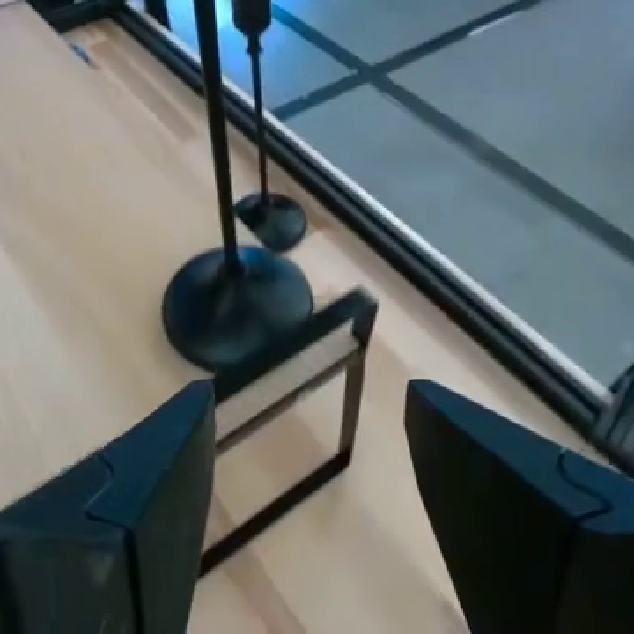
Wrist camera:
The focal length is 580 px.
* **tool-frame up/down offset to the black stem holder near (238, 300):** down: 1.0 in
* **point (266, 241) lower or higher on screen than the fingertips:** higher
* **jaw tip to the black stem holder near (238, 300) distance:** 5.6 in
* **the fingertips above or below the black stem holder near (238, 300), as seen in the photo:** below
